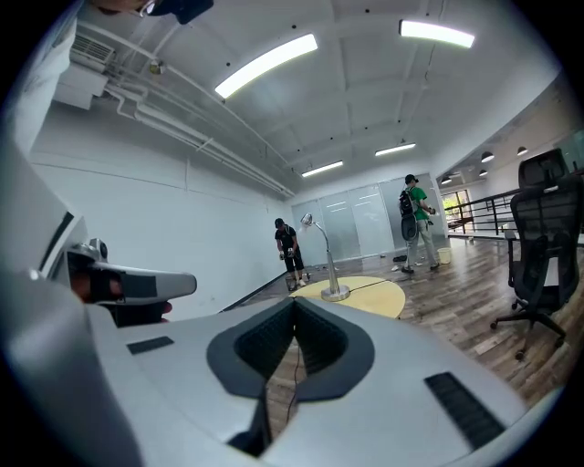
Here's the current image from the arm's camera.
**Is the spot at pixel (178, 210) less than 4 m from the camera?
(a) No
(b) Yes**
(b)

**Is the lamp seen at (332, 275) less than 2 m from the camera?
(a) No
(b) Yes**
(b)

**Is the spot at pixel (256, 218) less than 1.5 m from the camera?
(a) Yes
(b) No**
(b)

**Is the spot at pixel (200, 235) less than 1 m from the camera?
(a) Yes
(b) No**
(b)

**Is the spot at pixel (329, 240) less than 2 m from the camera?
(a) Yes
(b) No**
(b)

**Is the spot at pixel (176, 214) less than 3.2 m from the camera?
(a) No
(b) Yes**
(b)

